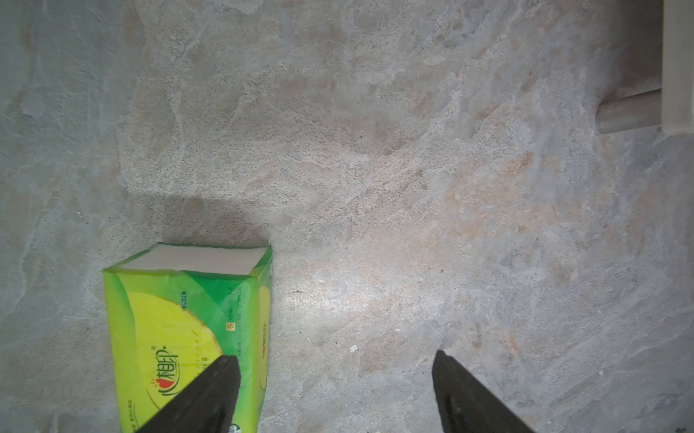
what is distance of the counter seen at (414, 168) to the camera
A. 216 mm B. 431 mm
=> A
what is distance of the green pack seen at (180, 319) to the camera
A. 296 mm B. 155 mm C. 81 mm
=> B
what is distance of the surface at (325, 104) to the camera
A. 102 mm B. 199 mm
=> B
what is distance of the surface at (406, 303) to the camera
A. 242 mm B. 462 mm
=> A
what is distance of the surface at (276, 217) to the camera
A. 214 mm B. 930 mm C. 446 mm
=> A
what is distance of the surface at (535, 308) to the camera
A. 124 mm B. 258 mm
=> B
